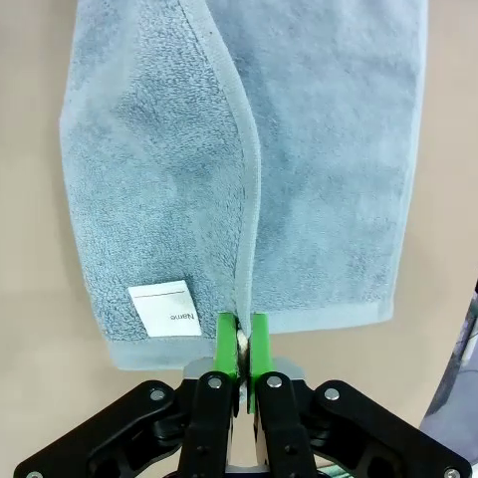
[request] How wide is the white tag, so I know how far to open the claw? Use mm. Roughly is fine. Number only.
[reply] 35
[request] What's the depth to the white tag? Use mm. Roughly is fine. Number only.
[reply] 211
